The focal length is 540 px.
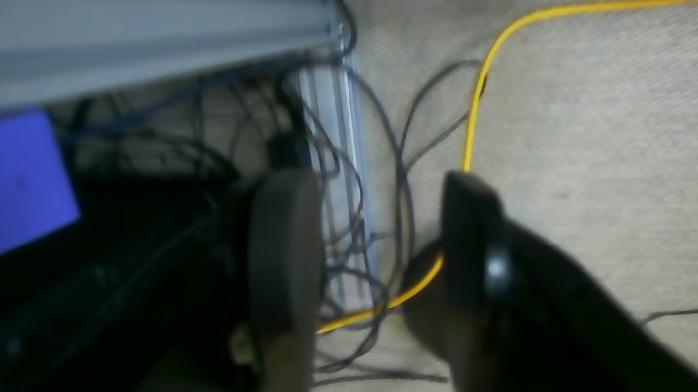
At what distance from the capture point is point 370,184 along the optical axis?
2.579ft

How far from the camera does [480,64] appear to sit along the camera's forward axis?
0.704 m

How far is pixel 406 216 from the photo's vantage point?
0.787 meters

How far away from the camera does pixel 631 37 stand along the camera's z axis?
648 millimetres

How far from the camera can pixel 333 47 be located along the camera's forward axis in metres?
0.707

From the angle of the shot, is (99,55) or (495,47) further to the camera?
(495,47)

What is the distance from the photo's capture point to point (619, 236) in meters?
0.718

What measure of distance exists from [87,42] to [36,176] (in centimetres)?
8.1

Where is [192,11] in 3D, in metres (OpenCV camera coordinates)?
(-0.094, -0.111, 0.346)

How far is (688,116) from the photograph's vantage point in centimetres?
65.5

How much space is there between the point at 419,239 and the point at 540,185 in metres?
0.186

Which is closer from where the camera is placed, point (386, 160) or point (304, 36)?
point (304, 36)

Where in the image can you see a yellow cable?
(634,5)

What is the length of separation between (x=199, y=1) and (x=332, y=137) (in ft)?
1.326

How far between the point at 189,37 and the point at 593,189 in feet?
1.858

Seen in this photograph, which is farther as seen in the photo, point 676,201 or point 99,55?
point 676,201

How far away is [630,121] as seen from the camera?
2.211 feet

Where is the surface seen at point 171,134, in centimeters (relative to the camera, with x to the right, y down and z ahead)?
(-25.9, -8.9, 82.4)
